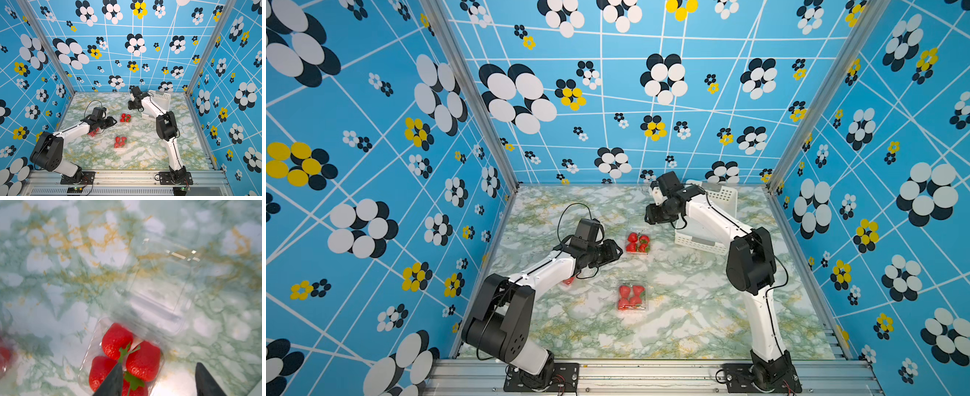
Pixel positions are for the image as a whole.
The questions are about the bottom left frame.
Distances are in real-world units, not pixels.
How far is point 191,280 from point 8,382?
1.164 ft

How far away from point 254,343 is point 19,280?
0.374 meters

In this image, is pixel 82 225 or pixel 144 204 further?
pixel 82 225

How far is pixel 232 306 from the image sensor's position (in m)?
0.147

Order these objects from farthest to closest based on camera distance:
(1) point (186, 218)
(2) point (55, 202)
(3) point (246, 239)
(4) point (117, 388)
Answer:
(2) point (55, 202)
(1) point (186, 218)
(3) point (246, 239)
(4) point (117, 388)

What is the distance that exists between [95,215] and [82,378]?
0.234 m

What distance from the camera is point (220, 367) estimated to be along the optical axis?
0.503 feet

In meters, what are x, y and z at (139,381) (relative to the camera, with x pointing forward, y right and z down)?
(0.168, 0.012, 0.091)

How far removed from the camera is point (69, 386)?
244mm

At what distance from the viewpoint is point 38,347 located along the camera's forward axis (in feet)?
0.882

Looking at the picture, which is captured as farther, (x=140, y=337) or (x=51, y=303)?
(x=51, y=303)

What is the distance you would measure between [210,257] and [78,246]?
7.78 inches

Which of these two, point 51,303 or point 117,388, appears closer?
point 117,388

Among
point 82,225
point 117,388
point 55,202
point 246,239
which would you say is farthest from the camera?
point 55,202

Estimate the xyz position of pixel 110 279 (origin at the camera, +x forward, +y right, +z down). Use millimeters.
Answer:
(212, -27, -26)

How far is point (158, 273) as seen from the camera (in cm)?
18.2

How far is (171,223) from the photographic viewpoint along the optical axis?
0.571 ft

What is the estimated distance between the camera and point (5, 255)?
0.988 feet

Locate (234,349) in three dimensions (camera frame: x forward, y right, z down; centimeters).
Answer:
(14.7, 12.1, 5.6)

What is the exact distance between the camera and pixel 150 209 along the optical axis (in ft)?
0.608

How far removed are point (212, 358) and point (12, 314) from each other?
0.339 m

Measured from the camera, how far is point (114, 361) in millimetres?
195

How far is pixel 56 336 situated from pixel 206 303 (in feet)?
0.770
